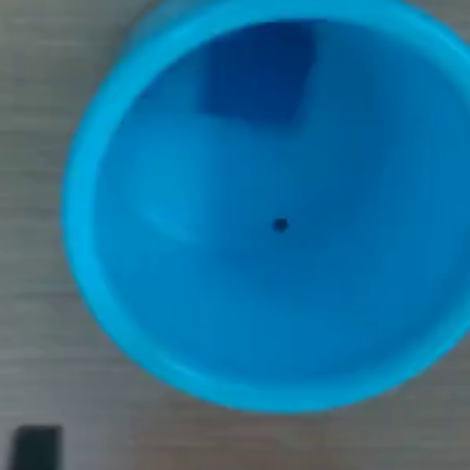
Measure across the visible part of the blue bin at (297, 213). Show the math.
Physical span ≈ 10.2 cm
Edge pixels: (134, 359), (444, 26)
Span in the image = sqrt((444 - 134)^2 + (359 - 26)^2) = 455 px
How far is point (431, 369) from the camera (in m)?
0.306
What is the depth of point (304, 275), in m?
0.272
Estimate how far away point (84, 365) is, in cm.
30.7
